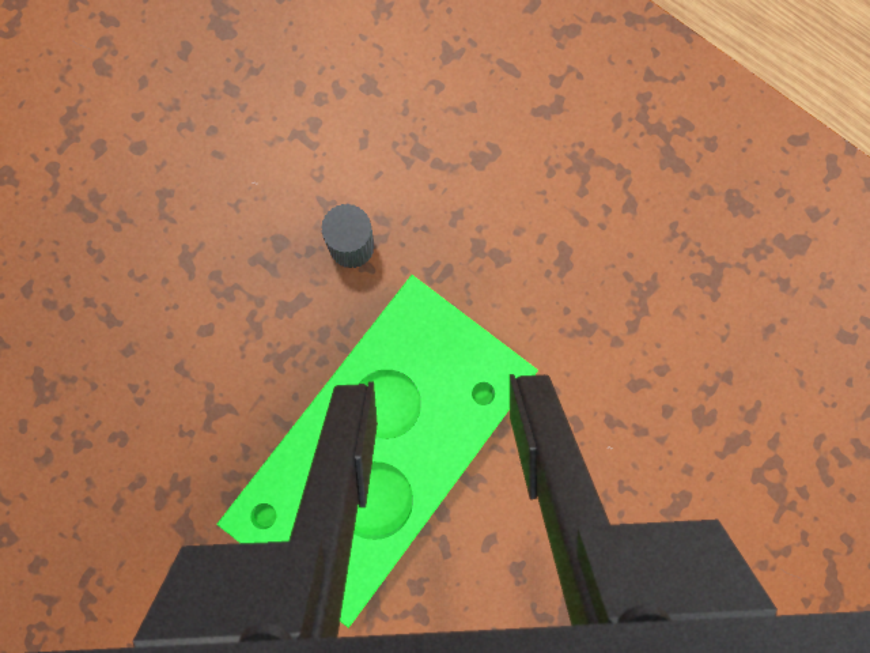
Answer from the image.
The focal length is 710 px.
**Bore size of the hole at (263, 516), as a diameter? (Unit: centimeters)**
0.9

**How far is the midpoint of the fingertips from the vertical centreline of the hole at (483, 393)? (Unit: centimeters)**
2.3

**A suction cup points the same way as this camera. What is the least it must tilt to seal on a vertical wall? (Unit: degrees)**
82

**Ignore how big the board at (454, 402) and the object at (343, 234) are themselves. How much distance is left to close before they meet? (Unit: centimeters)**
1.9

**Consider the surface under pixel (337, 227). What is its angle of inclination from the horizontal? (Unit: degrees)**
0

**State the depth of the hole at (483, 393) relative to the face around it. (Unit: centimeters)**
0.8

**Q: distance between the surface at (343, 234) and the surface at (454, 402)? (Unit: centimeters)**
7.4

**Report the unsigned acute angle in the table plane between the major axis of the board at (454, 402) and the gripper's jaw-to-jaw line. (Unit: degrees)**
50

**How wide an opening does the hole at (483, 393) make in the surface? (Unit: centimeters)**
0.9

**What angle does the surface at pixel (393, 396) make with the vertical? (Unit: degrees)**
90

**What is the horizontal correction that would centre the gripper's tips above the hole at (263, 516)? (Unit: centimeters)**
6.9

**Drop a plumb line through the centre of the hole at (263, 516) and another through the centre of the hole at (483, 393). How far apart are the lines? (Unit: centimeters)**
9.1

